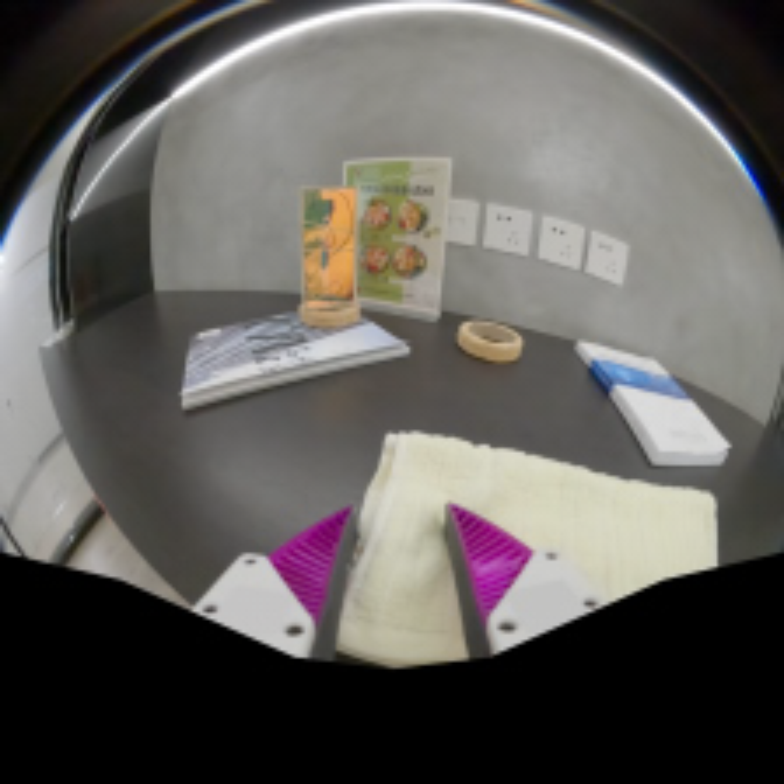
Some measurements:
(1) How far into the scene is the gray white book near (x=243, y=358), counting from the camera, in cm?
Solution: 37.5 cm
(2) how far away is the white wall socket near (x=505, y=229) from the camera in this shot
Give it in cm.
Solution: 47.9 cm
